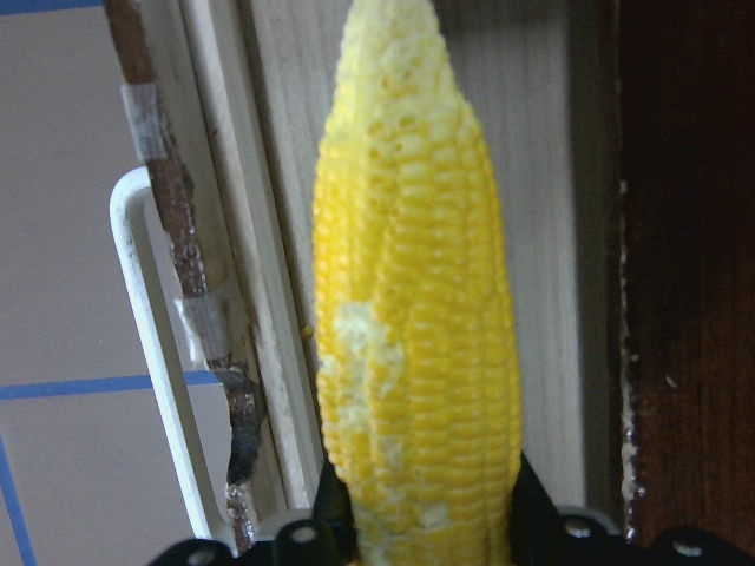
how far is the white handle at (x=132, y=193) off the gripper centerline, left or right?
left: 0.102 meters
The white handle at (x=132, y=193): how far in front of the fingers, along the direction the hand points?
0.045 meters
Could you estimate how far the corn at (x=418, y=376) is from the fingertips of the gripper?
0.060 meters
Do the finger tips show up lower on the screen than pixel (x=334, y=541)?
no
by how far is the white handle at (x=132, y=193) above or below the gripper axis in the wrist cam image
up: 0.086 meters
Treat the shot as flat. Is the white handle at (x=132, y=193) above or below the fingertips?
above
